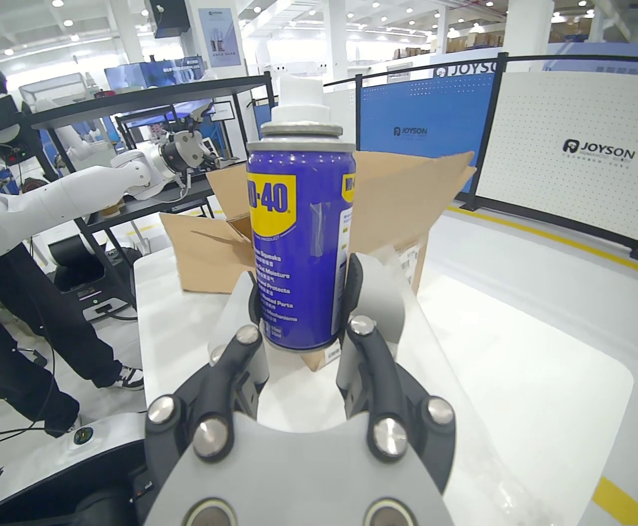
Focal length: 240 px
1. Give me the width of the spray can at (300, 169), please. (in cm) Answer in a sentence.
From the image, the width of the spray can at (300, 169) is estimated at 3.9 cm.
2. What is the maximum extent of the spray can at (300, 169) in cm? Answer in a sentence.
The true length of the spray can at (300, 169), not its pixel size, is 10.9 cm.
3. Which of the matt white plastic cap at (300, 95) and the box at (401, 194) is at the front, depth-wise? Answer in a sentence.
Comparing the matt white plastic cap at (300, 95) with the box at (401, 194), the nearer to the camera is the matt white plastic cap.
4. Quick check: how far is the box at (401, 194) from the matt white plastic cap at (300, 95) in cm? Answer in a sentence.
Going straight from the box at (401, 194) to the matt white plastic cap at (300, 95) covers 19.2 cm.
